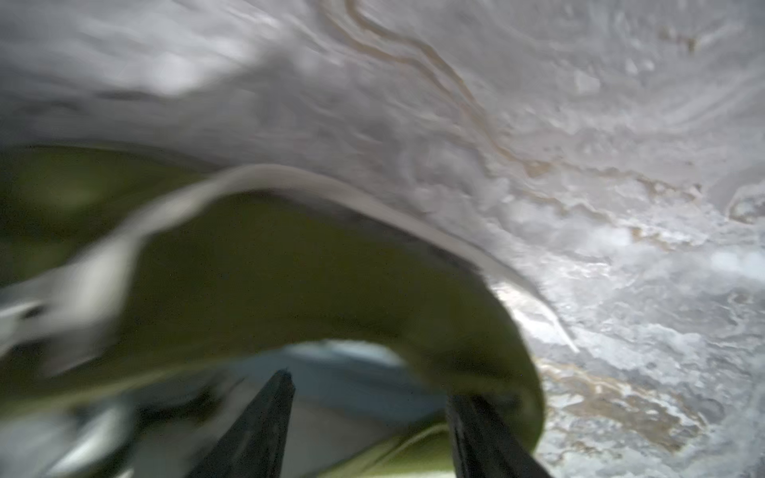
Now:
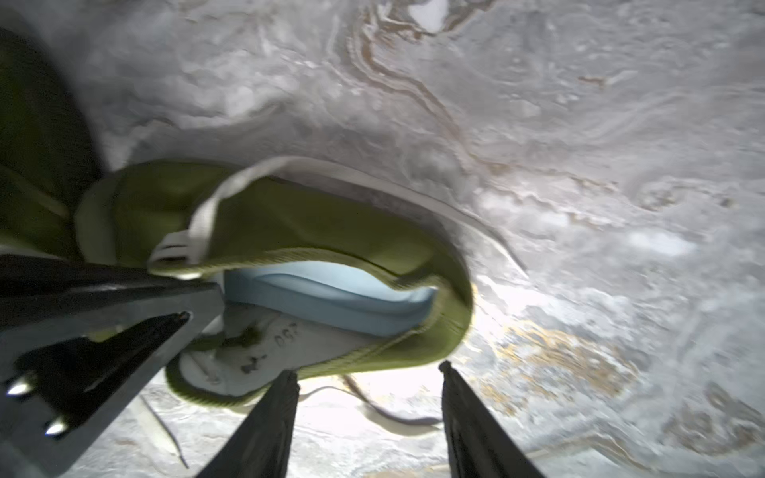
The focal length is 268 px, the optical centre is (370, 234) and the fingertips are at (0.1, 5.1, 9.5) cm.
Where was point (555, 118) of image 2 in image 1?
[621, 96]
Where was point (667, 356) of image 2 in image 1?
[746, 406]
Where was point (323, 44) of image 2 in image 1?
out of view
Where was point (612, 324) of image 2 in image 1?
[679, 368]
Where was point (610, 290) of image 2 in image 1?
[679, 326]
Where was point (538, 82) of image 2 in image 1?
[599, 42]
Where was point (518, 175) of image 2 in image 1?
[564, 177]
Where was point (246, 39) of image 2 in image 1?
out of view
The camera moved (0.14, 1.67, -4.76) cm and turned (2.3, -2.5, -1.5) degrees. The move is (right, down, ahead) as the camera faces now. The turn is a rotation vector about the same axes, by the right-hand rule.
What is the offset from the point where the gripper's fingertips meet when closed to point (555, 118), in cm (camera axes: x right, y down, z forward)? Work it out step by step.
In image 1: (621, 96)
Lens distortion: small
Without the rotation = (621, 96) rotated by (-2.3, 2.5, 1.5) degrees = (642, 111)
Parallax in x = 642 - 555 = 87 px
Pixels from centre = 642 - 370 = 272 px
Depth = (focal length * move right - pixels from centre * move ahead) / parallax = (268 * 0.14 - 272 * (-4.76)) / 87 = (37.52 - (-1294.72)) / 87 = 1332.24 / 87 = 15.3 cm
Right of the camera ≈ 10.6 cm
Down from the camera ≈ -6.1 cm
From the fingertips = (right, down, depth) - fingertips = (10.6, -6.1, 15.3) - (0.1, 5.1, 9.5) = (10.5, -11.2, 5.8) cm
Between the fingers? no
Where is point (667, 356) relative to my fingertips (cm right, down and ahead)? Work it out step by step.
In image 1: (746, 406)
Lens distortion: small
Without the rotation = (746, 406) rotated by (-2.3, 2.5, 1.5) degrees = (790, 445)
Parallax in x = 790 - 667 = 123 px
Pixels from centre = 790 - 370 = 420 px
Depth = (focal length * move right - pixels from centre * move ahead) / parallax = (268 * 0.14 - 420 * (-4.76)) / 123 = (37.52 - (-1999.2)) / 123 = 2036.72 / 123 = 16.6 cm
Right of the camera ≈ 18.5 cm
Down from the camera ≈ 7.1 cm
From the fingertips = (right, down, depth) - fingertips = (18.5, 7.1, 16.6) - (0.1, 5.1, 9.5) = (18.4, 2.0, 7.1) cm
Between the fingers? no
